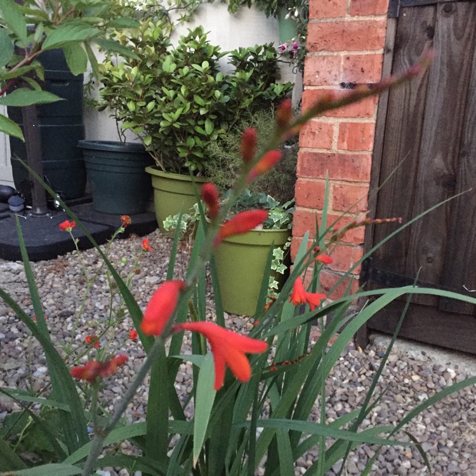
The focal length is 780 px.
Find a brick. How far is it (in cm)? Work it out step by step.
Location: (346, 35)
Edges: (307, 38), (384, 33)
Apparent size = sqrt((384 - 307)^2 + (38 - 33)^2) = 77 px
Actual size ≈ 18.7 cm
Distance from the camera = focal length * actual size / apparent size = 780 * 18.7 / 77 = 189.4 cm
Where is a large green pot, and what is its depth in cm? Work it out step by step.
Location: (245, 268)
Edges: (227, 311), (260, 230)
Apparent size = sqrt((260 - 227)^2 + (311 - 230)^2) = 87 px
Actual size ≈ 24.5 cm
Distance from the camera = focal length * actual size / apparent size = 780 * 24.5 / 87 = 219.7 cm
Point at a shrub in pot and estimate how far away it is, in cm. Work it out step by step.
Location: (183, 101)
Edges: (157, 217), (212, 46)
Apparent size = sqrt((212 - 157)^2 + (217 - 46)^2) = 180 px
Actual size ≈ 61.4 cm
Distance from the camera = focal length * actual size / apparent size = 780 * 61.4 / 180 = 266.1 cm
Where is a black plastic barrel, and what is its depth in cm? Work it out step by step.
Location: (55, 132)
Edges: (52, 188), (60, 49)
Apparent size = sqrt((60 - 52)^2 + (188 - 49)^2) = 139 px
Actual size ≈ 54.5 cm
Distance from the camera = focal length * actual size / apparent size = 780 * 54.5 / 139 = 305.8 cm
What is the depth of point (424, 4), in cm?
181.8
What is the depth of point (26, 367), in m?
1.84
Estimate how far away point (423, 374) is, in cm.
194.2
